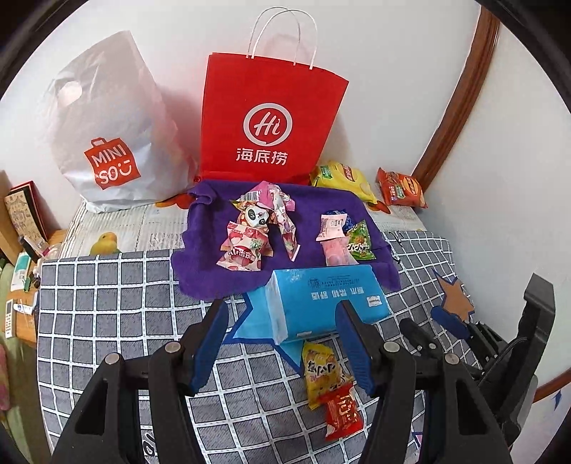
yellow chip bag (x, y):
column 344, row 177
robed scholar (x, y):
no robed scholar visible
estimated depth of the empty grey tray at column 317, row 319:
no empty grey tray in this image
